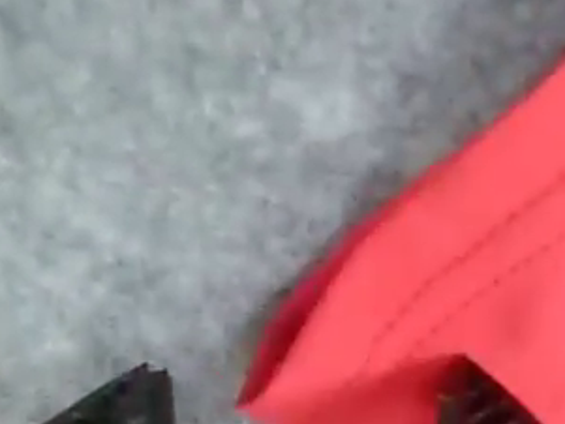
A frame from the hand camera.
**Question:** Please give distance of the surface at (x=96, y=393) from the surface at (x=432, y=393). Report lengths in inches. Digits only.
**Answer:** 1.9

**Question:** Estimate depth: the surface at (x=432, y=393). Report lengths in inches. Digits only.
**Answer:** 4.8

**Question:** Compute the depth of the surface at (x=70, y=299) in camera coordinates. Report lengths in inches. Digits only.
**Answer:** 4.6

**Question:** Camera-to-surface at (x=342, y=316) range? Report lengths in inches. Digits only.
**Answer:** 4.5

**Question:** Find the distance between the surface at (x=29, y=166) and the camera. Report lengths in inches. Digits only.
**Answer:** 4.3

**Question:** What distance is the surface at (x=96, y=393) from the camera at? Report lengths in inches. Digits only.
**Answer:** 4.6

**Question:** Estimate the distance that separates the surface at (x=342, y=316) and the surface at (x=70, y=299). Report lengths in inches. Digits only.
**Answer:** 1.5

